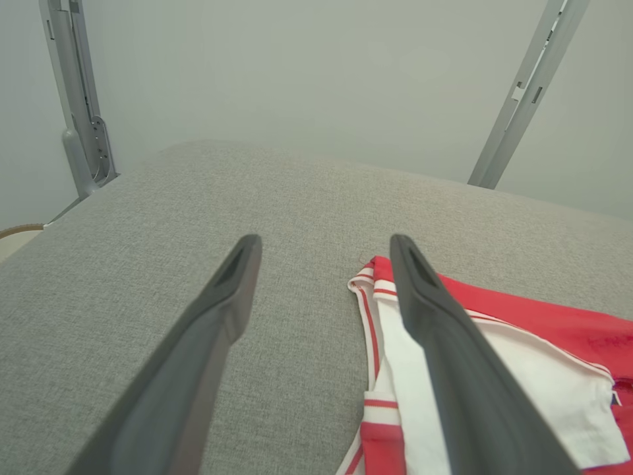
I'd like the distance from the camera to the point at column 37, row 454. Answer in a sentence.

In this image, the depth of the point at column 37, row 454 is roughly 16.2 cm.

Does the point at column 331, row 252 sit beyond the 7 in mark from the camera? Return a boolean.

True

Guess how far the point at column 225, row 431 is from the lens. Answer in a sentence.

The estimated depth of the point at column 225, row 431 from the camera is 18.4 cm.

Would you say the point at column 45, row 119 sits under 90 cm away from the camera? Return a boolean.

True

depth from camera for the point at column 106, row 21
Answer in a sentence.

Relative to the camera, the point at column 106, row 21 sits at a depth of 68.0 cm.

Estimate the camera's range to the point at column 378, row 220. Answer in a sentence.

From where the picture was taken, the point at column 378, row 220 is about 35.8 cm away.

